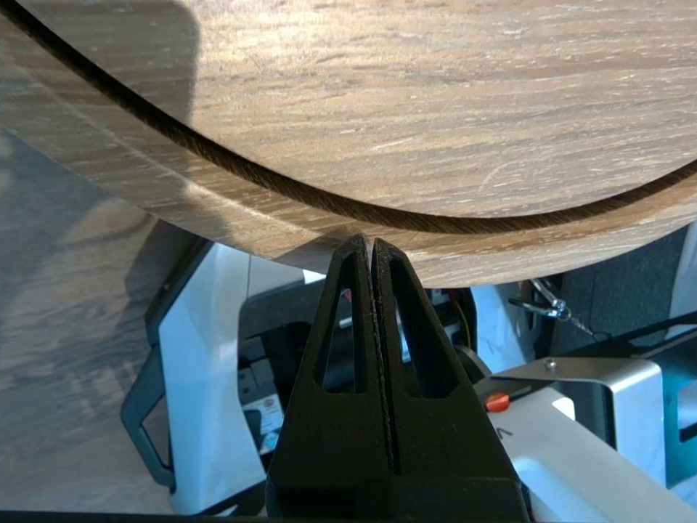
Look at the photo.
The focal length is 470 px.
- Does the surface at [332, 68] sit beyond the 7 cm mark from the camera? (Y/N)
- Y.
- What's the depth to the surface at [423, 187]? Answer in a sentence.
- The surface at [423, 187] is at a depth of 14.3 cm.
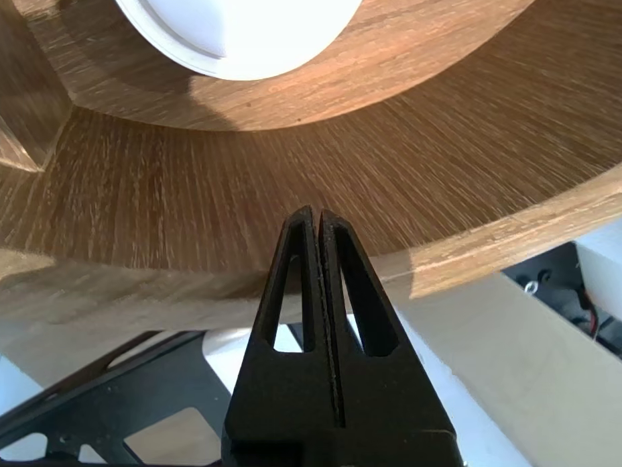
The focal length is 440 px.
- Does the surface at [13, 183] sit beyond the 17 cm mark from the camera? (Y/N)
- N.
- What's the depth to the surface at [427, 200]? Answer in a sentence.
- The surface at [427, 200] is at a depth of 15.2 cm.
